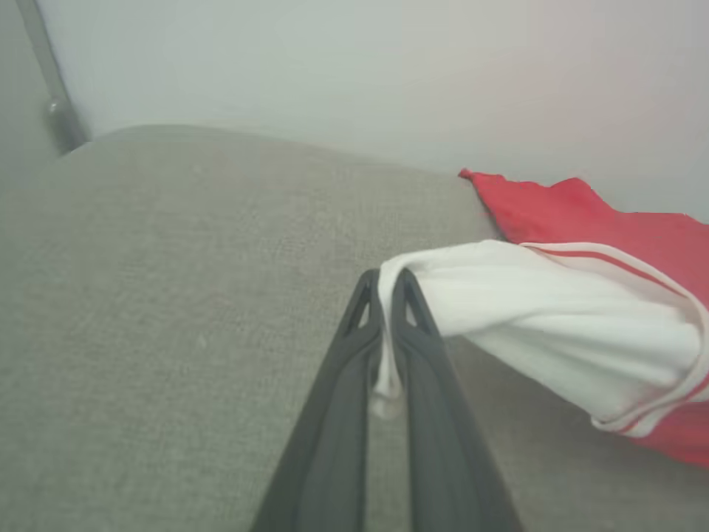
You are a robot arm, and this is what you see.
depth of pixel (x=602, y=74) Approx. 42.7 centimetres.
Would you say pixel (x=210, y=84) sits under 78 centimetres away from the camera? Yes.
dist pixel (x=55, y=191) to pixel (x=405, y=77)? Approx. 41.6 centimetres.
